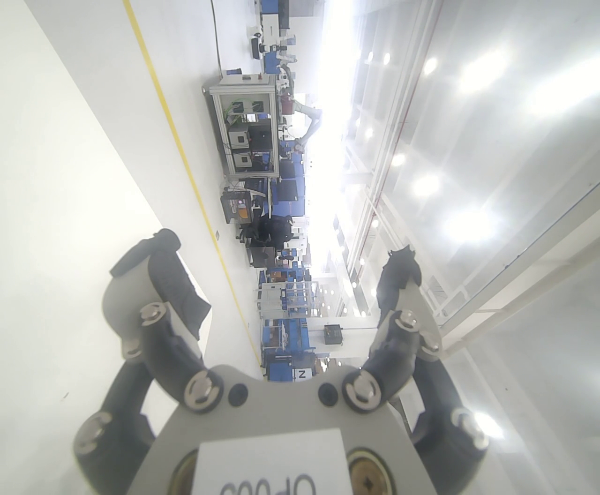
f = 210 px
(1) Looking at this photo, what's the depth of the ceiling lights at column 469, row 224? Use feet. Return JSON.
Solution: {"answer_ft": 11.9}
(2) Which one is closer up, the surface at column 375, row 12 or the surface at column 468, row 394? Return JSON.
Solution: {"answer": "surface at column 468, row 394"}
(3) How far off is the surface at column 266, row 163 from whoever took this picture? Use feet. Return JSON.
Solution: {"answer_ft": 12.1}
(4) Give me the depth of the surface at column 505, row 159. Use feet. Return JSON.
Solution: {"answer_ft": 9.8}
(5) Tell me the distance between the camera and the surface at column 83, row 216. Use feet. Return JSON.
Solution: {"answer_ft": 1.1}
